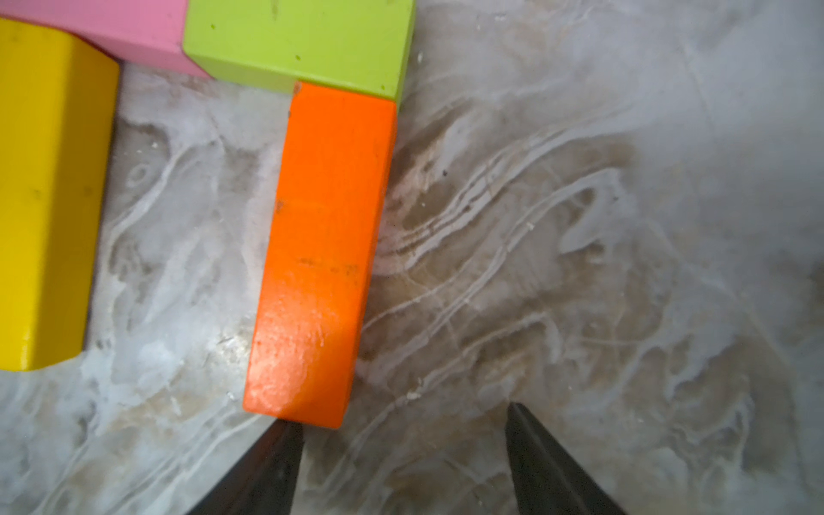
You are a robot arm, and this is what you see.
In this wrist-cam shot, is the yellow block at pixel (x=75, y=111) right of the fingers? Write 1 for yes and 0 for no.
0
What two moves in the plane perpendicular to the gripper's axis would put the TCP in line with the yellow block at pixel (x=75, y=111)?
left by 9.4 cm and up by 8.5 cm
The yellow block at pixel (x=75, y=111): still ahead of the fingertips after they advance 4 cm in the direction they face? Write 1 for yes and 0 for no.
0
